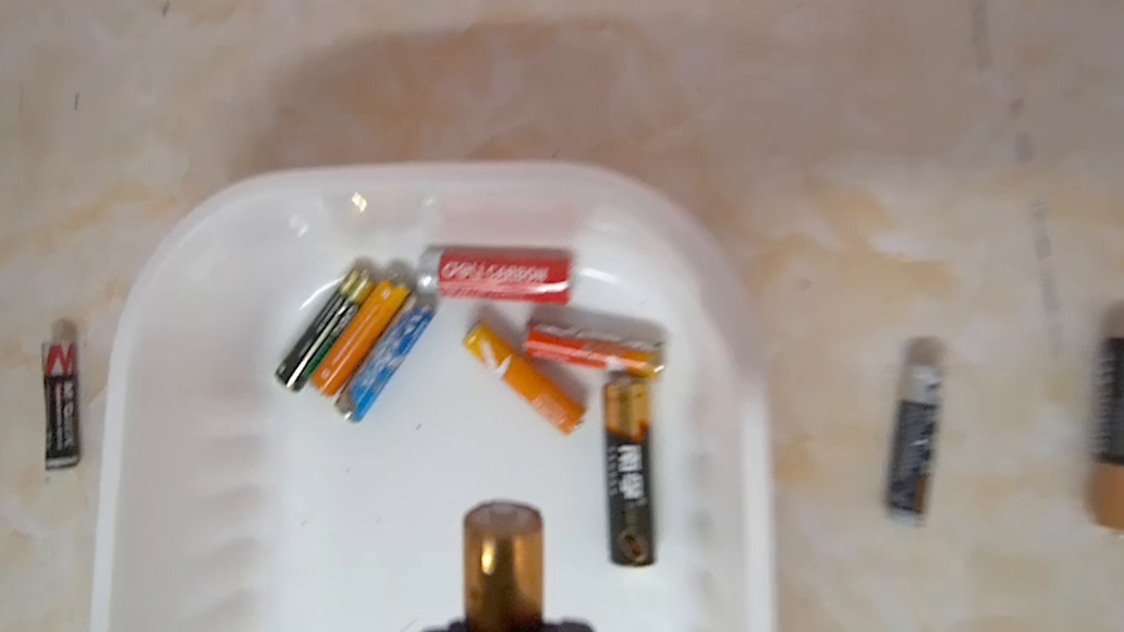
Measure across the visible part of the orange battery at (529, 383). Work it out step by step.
True span ≈ 4.3 cm
Endpoints: (470, 331), (577, 425)
Span in the image = √((577 − 470)² + (425 − 331)²) = 142 px
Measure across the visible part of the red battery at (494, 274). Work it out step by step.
True span ≈ 4.7 cm
Endpoints: (421, 273), (569, 277)
Span in the image = √((569 − 421)² + (277 − 273)²) = 148 px
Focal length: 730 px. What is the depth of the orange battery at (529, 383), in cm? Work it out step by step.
Depth = focal length × true span ÷ span in the image = 730 × 4.3 ÷ 142 = 22.1 cm
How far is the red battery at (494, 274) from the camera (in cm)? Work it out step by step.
Depth = focal length × true span ÷ span in the image = 730 × 4.7 ÷ 148 = 23.2 cm
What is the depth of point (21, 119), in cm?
28.9
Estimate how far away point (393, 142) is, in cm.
25.8
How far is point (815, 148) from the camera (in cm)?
23.1
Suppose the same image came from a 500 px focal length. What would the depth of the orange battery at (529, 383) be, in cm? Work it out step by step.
Depth = focal length × true span ÷ span in the image = 500 × 4.3 ÷ 142 = 15.1 cm
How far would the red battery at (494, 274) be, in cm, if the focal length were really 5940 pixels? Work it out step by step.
Depth = focal length × true span ÷ span in the image = 5940 × 4.7 ÷ 148 = 188.6 cm
